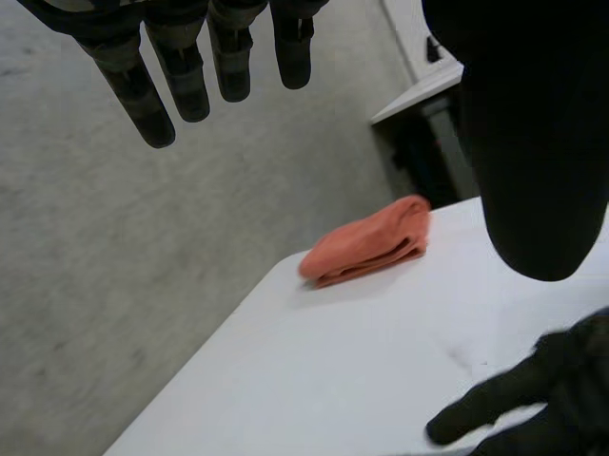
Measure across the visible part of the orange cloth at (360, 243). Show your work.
True size ≈ 24.6 cm
Opposite edges: (298, 265), (429, 221)
Size in the image = √((429 − 298)² + (265 − 221)²) = 138 px
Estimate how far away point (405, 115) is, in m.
1.845
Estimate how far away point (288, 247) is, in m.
1.024
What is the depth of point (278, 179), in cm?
106.8
